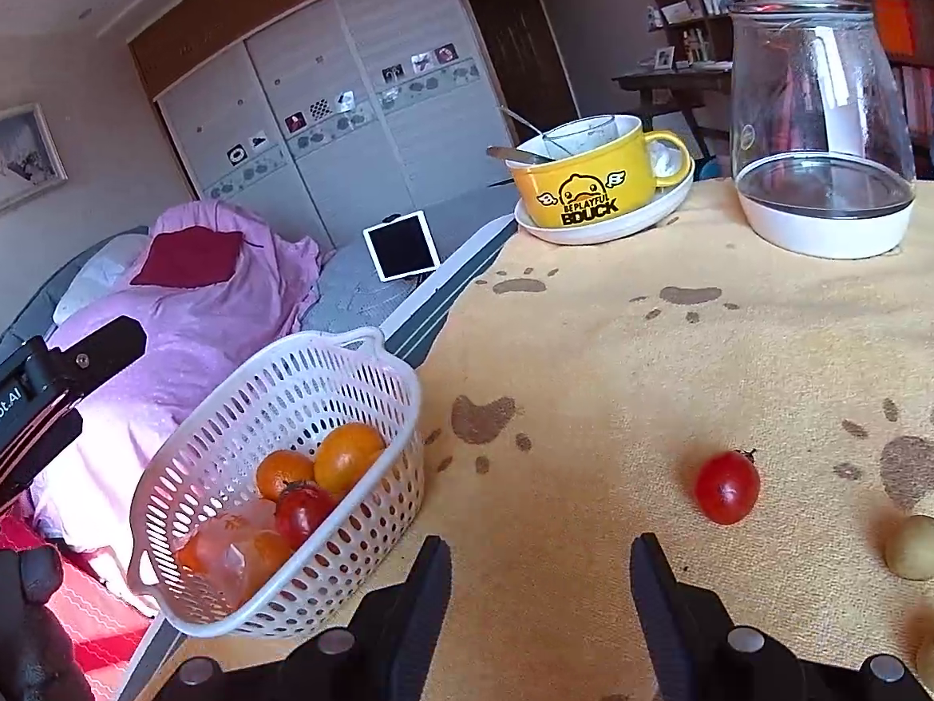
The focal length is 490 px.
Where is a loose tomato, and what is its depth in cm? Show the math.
Position in the image: (726, 488)
Endpoints: (720, 524), (733, 450)
Size in pixels = √((733 - 720)² + (524 - 450)²) = 75 px
Physical size ≈ 2.9 cm
Depth = focal length · physical size / size in pixels = 490 · 2.9 / 75 = 18.9 cm
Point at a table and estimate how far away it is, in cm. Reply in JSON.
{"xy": [784, 341], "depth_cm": 24.6}
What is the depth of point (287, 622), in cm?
17.8
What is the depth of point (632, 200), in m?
0.395
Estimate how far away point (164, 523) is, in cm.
22.1
